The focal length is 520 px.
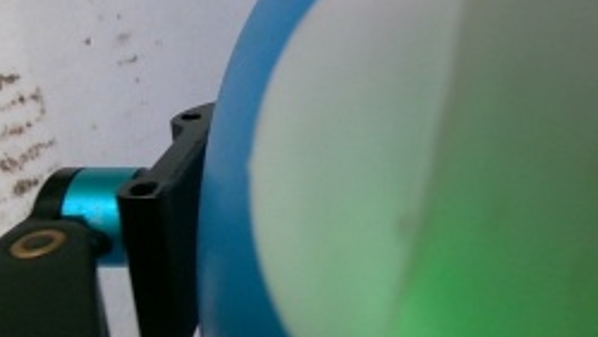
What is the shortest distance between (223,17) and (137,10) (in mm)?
37

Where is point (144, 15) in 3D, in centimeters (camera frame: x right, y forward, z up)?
(-6.6, 22.8, 6.7)

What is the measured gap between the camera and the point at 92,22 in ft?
0.75

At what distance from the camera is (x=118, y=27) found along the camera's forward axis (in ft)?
0.75

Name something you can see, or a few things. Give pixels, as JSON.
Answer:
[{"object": "blue shoulder", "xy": [230, 197]}]

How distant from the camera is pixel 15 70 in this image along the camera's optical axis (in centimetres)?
23.0

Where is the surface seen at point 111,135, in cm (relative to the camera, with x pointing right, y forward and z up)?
(-7.8, 22.6, 1.5)

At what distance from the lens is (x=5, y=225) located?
0.742 ft

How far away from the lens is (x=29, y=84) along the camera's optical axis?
0.23 m

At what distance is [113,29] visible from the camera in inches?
8.98

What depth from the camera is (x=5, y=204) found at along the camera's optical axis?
22.7 centimetres

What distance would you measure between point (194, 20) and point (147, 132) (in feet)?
0.17

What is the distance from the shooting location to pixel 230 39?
22.5 centimetres
